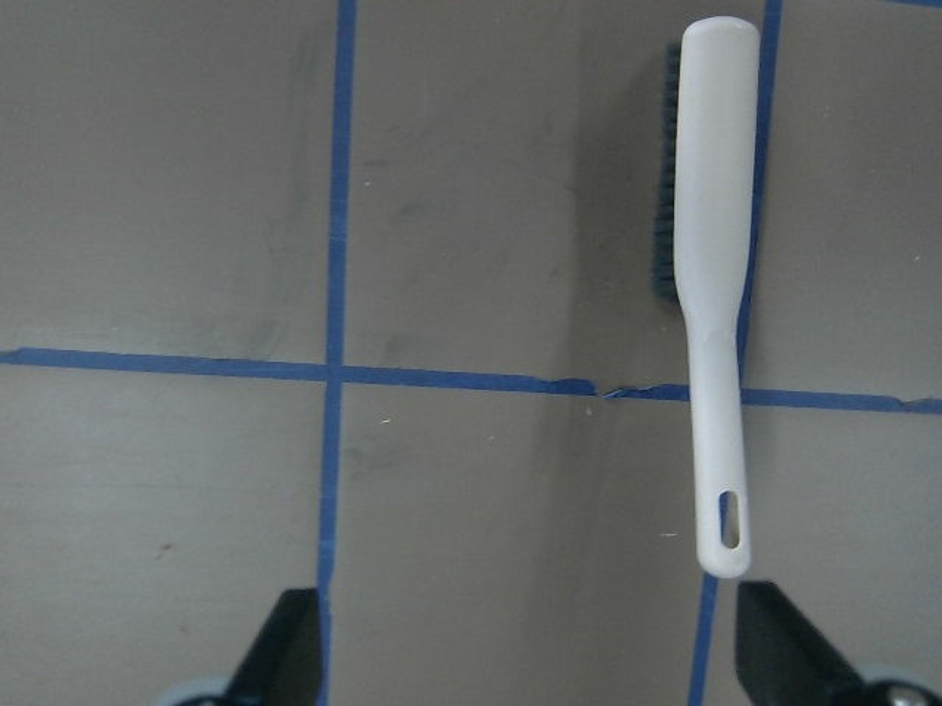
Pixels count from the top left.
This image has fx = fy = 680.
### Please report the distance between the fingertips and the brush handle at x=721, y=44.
29.1 cm.

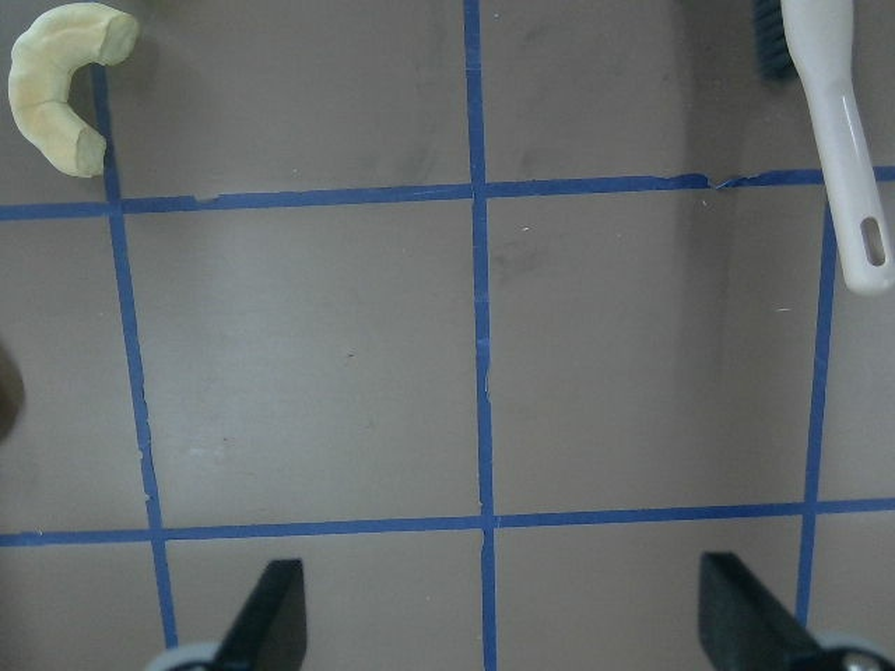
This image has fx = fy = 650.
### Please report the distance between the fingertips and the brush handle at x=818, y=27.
36.4 cm.

